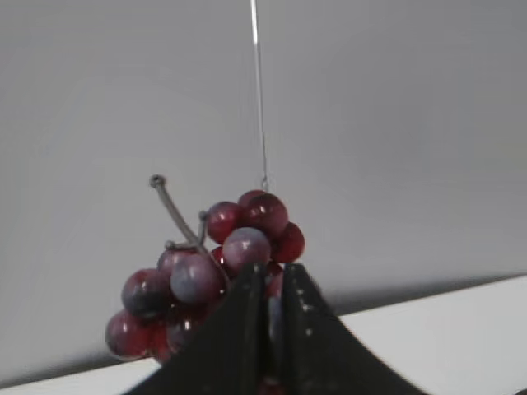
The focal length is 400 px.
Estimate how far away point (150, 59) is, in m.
0.479
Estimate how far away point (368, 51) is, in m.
0.514
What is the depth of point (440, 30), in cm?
52.6
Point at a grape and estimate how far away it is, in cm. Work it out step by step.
Location: (146, 296)
Edge pixels: (140, 270), (152, 317)
Apparent size = sqrt((152 - 140)^2 + (317 - 270)^2) = 49 px
True size: about 1.4 cm
Depth = focal length * true size / apparent size = 400 * 1.4 / 49 = 11.4 cm
